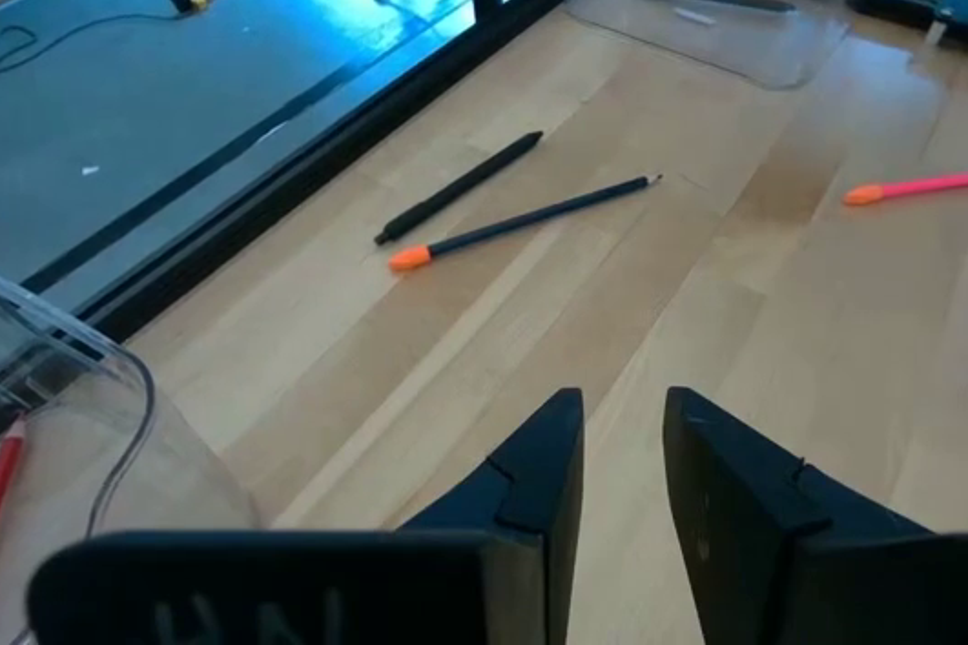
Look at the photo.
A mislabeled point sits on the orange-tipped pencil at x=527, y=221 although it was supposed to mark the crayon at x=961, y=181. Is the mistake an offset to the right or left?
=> left
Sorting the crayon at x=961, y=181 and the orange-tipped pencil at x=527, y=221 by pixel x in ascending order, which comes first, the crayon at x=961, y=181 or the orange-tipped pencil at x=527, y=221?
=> the orange-tipped pencil
